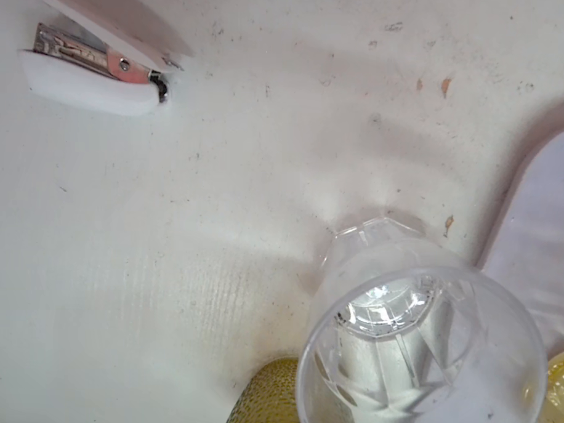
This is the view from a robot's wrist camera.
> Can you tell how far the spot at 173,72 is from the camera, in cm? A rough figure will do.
20 cm.
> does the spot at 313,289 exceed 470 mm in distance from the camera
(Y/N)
N.
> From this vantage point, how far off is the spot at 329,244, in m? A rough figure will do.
0.21 m.
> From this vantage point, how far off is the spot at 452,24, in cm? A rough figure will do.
19 cm.
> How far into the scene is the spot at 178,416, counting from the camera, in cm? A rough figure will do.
24 cm.
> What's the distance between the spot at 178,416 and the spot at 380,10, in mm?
232 mm.
